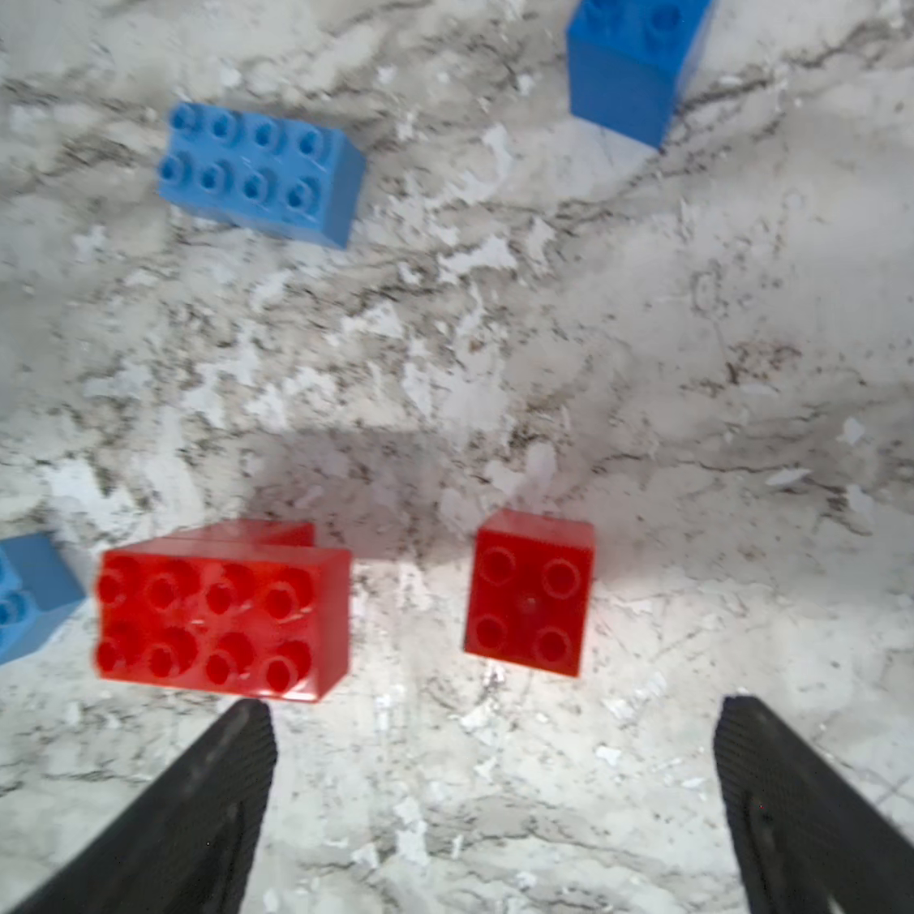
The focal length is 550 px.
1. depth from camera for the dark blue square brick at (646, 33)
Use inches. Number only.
5.4
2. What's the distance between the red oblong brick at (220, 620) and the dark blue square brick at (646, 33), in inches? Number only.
6.8
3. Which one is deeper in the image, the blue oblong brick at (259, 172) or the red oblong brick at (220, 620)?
blue oblong brick
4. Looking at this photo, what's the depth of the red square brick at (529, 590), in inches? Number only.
5.5
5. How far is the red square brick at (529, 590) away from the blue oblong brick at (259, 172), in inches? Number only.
5.8
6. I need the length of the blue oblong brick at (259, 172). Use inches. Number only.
2.6
